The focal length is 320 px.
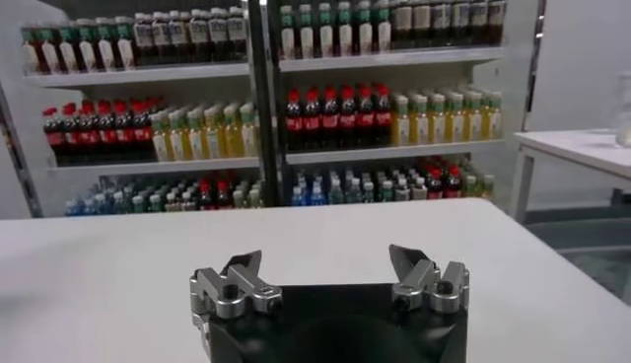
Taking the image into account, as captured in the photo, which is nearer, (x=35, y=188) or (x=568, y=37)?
(x=35, y=188)

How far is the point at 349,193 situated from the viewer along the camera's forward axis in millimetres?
1354

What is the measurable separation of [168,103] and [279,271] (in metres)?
1.404

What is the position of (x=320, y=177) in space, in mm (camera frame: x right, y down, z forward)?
(9, -27, 1488)

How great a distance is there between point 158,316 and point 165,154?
1110 millimetres

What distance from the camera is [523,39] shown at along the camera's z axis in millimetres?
1161

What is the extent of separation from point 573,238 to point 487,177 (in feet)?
3.628

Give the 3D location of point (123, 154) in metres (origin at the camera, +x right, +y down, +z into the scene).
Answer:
(-0.813, -0.119, 1.336)

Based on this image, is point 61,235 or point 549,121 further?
point 549,121

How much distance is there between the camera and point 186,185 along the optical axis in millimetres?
1492

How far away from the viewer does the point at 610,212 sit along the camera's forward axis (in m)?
2.098

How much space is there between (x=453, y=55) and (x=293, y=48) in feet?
2.014

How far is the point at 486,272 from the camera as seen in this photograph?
389 millimetres

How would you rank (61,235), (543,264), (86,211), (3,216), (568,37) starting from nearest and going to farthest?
1. (543,264)
2. (61,235)
3. (86,211)
4. (568,37)
5. (3,216)

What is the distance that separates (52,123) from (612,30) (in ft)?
9.024

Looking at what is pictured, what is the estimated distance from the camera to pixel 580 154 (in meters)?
0.846

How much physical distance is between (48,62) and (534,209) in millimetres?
2679

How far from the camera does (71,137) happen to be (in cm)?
129.6

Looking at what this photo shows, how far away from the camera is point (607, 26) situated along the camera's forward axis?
172.3 cm

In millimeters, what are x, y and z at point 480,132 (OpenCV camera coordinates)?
(655, -203, 1301)

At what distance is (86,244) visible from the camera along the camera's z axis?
1.706 feet

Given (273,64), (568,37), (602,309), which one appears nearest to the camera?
(602,309)
